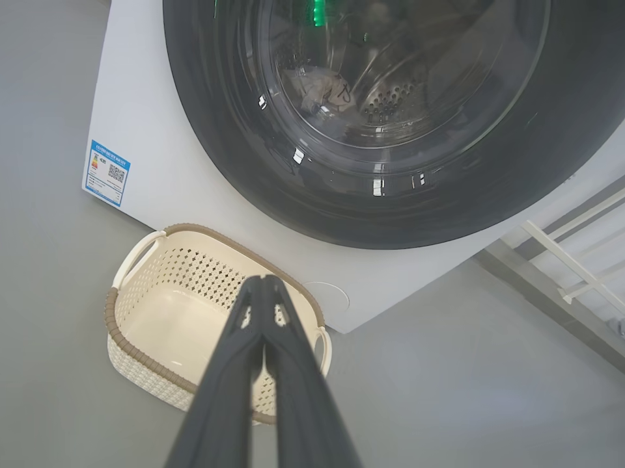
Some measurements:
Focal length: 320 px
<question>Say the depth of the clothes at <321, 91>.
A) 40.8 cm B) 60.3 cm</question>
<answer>A)</answer>
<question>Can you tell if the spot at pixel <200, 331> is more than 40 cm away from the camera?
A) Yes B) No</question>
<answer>A)</answer>
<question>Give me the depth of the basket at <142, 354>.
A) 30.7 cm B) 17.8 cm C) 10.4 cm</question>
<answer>A)</answer>
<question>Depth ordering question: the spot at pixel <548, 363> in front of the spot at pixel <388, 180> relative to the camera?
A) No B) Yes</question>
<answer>A)</answer>
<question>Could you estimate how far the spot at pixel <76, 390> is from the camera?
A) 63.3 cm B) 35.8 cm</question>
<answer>B)</answer>
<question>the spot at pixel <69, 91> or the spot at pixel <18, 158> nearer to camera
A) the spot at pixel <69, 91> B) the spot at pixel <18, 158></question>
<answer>B)</answer>
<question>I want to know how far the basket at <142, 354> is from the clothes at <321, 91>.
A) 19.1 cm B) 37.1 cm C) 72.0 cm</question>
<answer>B)</answer>
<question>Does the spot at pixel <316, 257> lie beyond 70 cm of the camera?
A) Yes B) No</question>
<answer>B)</answer>
